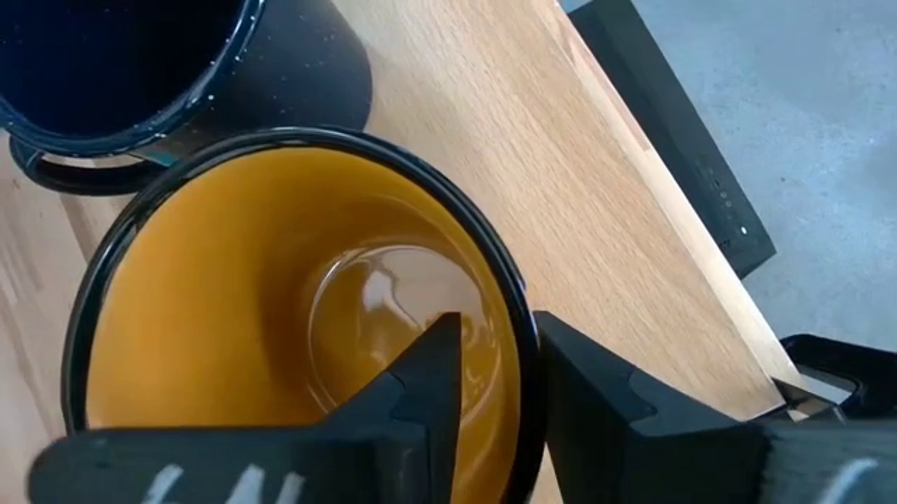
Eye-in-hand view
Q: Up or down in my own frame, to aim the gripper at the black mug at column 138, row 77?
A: up
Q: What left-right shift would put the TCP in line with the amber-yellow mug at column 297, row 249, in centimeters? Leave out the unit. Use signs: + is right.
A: -5.8
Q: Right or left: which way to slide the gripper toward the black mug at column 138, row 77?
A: left
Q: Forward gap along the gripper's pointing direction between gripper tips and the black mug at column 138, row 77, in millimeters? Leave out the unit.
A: 76
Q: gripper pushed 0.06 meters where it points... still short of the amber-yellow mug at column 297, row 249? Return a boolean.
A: False
